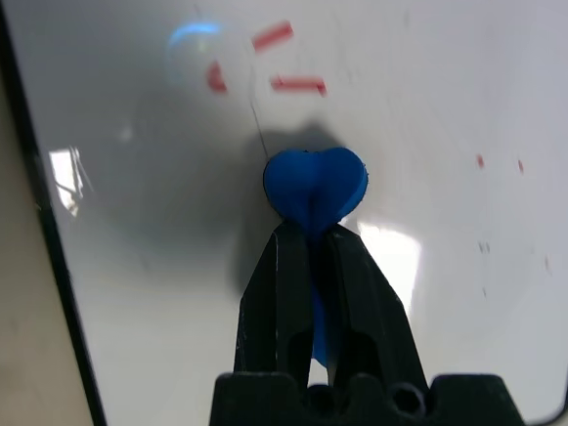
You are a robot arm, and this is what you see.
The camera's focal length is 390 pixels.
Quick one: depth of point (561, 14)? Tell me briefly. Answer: It's about 0.13 m away.
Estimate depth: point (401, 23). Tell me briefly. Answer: 0.12 m.
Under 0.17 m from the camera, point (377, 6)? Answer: Yep.
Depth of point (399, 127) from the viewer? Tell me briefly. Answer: I'd estimate 0.13 m.
